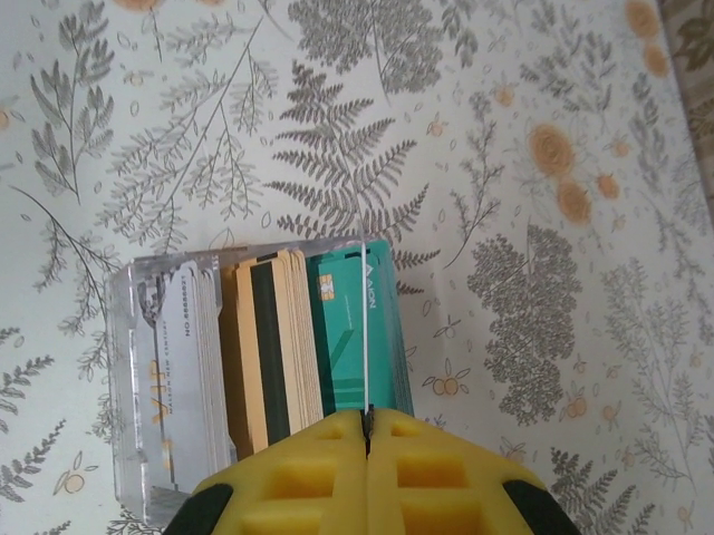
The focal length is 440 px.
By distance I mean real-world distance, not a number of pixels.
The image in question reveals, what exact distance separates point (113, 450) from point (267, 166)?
161 mm

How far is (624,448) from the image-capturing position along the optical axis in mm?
289

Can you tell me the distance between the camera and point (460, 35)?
12.16 inches

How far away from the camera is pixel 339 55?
0.274 metres

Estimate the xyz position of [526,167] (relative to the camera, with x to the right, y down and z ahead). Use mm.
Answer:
(117, -70, 306)

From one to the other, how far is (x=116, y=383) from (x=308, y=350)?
102 millimetres

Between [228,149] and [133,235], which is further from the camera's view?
[228,149]

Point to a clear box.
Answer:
(140, 369)

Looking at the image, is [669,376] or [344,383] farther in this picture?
[669,376]

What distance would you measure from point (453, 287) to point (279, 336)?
13.2 centimetres

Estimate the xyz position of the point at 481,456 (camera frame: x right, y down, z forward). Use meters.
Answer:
(0.019, 0.030, 0.069)

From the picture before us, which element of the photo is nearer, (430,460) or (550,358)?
(430,460)

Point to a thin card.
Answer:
(367,336)

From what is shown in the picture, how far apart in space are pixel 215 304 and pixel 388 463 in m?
0.125

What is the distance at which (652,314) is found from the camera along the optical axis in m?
0.319

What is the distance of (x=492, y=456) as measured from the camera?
0.069 metres

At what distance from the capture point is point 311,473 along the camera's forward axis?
7.0cm

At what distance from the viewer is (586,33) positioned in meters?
0.352

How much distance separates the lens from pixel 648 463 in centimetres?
29.3
